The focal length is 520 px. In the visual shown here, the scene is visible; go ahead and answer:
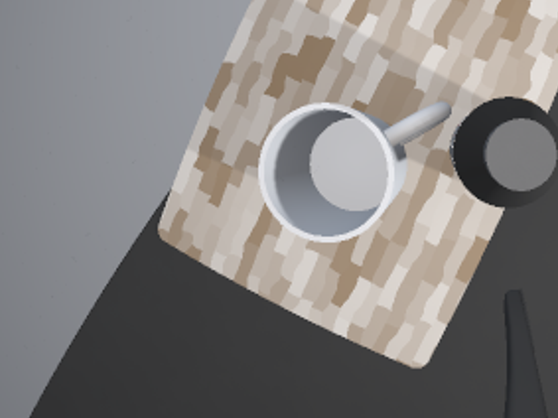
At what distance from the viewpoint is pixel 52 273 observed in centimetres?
148.3

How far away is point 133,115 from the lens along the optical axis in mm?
1324

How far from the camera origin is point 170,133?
1.294 metres

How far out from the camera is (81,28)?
135.3 centimetres

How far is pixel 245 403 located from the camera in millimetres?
394

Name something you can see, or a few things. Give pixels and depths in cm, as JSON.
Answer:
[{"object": "mug", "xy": [338, 168], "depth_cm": 34.0}, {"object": "bottle", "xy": [507, 152], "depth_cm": 19.2}]

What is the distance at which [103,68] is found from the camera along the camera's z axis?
1.340m
